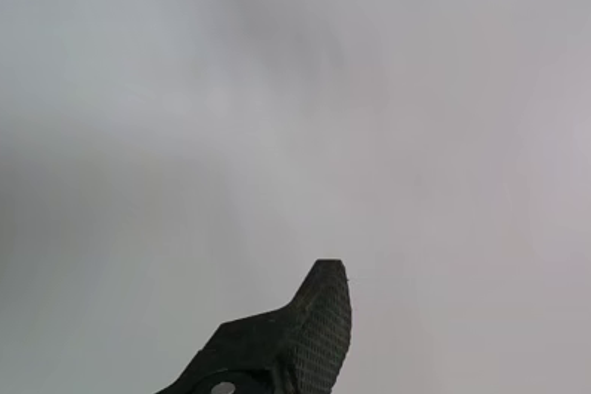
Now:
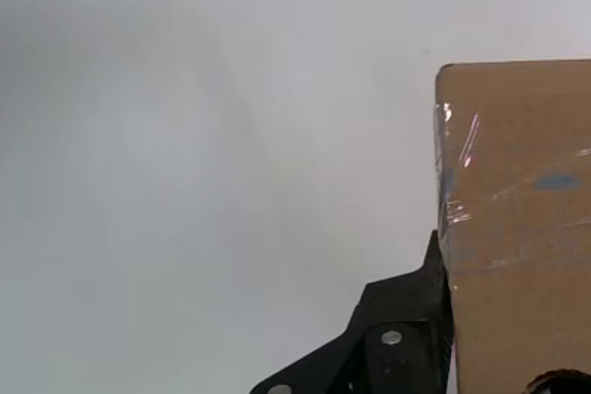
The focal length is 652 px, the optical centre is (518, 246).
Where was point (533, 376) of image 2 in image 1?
out of view
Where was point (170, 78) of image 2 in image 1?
[181, 264]
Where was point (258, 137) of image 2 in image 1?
hidden
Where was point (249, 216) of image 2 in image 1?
out of view
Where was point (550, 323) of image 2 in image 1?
out of view
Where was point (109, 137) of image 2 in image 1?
[113, 322]
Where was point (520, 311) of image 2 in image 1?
out of view
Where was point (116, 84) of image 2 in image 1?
[129, 266]
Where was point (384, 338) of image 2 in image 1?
on the gripper
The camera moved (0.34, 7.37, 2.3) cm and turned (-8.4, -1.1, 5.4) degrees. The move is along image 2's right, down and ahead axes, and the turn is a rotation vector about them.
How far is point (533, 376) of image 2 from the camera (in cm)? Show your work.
In image 1: out of view, so can't triangulate
Depth ≈ 12.8 cm
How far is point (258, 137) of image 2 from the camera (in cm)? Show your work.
In image 1: hidden, so can't triangulate
Depth ≈ 38.5 cm
